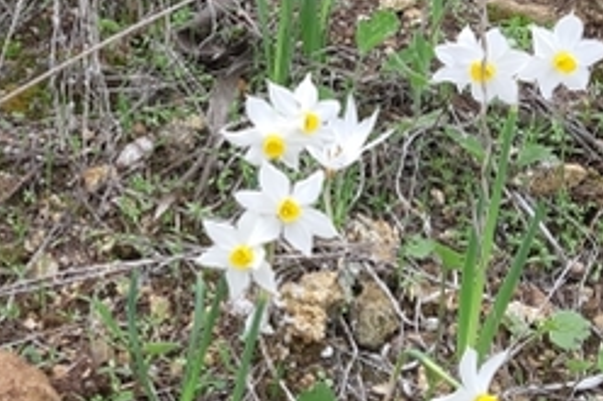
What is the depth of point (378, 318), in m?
0.651
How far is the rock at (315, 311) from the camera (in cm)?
65.2
